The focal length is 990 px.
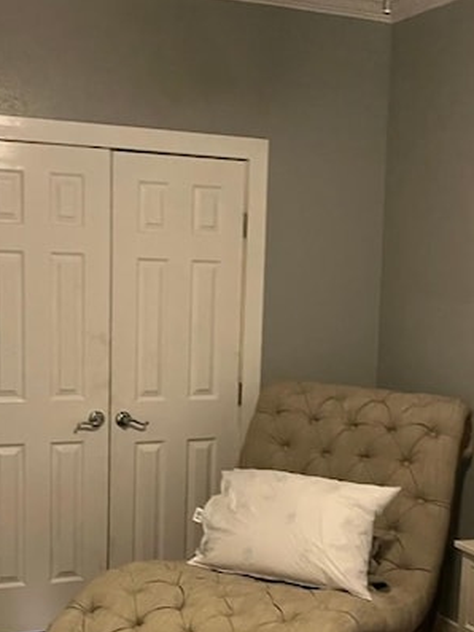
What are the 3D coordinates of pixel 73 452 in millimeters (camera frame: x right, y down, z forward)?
(-628, 528, 3776)

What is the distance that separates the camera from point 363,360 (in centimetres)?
426

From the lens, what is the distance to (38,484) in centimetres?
373

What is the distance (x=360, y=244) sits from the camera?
423 centimetres

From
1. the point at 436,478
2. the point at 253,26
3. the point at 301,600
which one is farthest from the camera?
the point at 253,26

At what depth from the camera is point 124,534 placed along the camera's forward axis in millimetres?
3889

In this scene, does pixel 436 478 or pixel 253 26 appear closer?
pixel 436 478

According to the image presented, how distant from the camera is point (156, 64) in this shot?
3837 millimetres

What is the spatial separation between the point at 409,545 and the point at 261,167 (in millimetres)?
1619

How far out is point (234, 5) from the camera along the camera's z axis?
3935 millimetres

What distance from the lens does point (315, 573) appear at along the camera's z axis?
297cm

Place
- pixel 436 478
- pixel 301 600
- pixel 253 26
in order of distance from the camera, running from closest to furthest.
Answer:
1. pixel 301 600
2. pixel 436 478
3. pixel 253 26

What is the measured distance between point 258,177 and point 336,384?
90cm

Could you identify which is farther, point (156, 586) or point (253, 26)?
point (253, 26)

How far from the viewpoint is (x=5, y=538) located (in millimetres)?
3690

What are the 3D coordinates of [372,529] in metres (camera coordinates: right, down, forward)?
(0.45, 0.70, 3.21)

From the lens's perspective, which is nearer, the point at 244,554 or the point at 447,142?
the point at 244,554

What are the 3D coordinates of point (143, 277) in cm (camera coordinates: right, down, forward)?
(-36, -14, 386)

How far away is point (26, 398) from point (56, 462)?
0.90 ft

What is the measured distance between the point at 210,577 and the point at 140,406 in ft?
3.50

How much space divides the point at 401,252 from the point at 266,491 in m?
1.39

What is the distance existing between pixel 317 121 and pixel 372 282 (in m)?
0.71

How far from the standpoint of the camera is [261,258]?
4.04 metres
